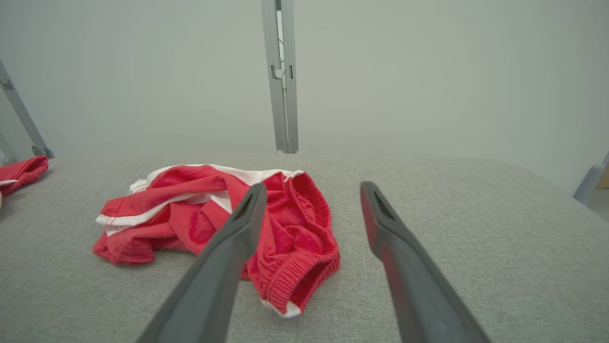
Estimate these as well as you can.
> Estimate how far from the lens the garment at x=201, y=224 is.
22.1 centimetres
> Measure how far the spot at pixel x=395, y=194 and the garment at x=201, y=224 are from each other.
25.0 centimetres
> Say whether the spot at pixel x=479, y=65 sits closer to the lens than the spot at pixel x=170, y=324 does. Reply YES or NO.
NO
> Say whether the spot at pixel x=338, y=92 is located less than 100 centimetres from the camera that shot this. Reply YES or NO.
YES
